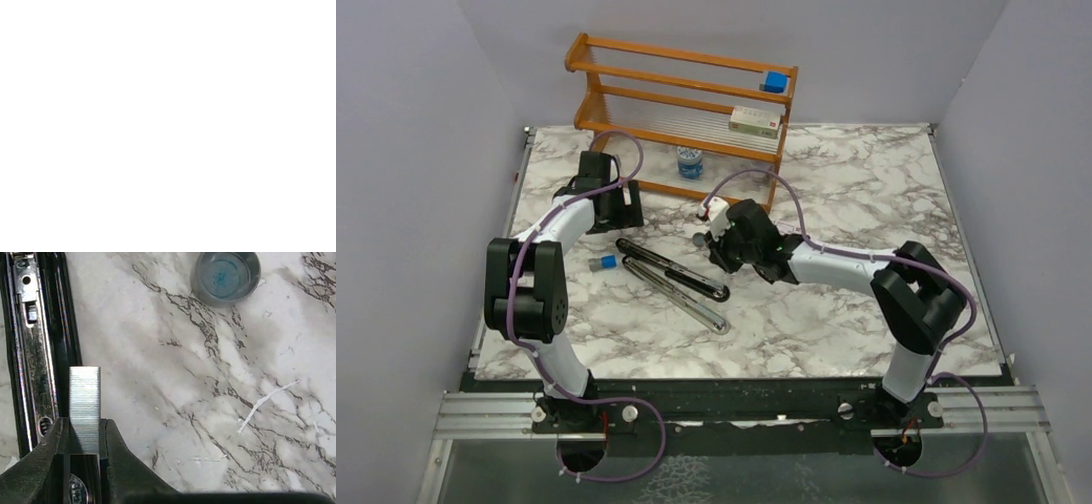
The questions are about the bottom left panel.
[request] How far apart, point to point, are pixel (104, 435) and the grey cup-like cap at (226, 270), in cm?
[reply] I get 12.7 cm.
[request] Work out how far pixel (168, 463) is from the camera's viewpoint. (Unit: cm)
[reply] Roughly 20.5 cm from the viewpoint.
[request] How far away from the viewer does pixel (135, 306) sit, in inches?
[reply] The camera is 8.0 in from pixel (135, 306).
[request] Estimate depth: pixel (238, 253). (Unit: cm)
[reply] Its depth is about 20.5 cm.
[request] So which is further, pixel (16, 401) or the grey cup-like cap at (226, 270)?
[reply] The grey cup-like cap at (226, 270) lies farther out.
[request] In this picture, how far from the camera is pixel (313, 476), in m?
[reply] Estimated at 0.216 m.
